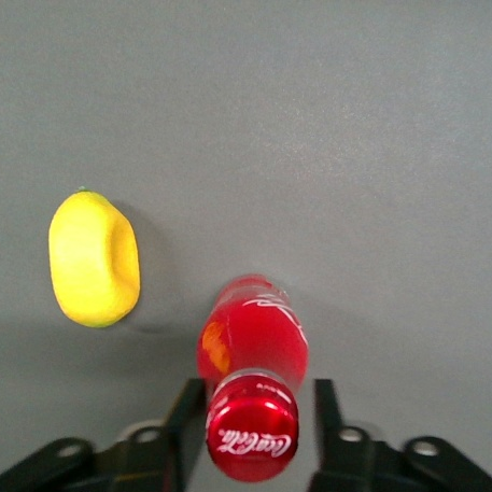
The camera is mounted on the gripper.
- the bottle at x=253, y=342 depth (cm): 14.6
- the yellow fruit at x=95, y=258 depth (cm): 22.9
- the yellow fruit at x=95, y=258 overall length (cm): 8.1
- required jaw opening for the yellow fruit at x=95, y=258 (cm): 5.3
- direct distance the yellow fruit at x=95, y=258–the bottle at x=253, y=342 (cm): 12.9
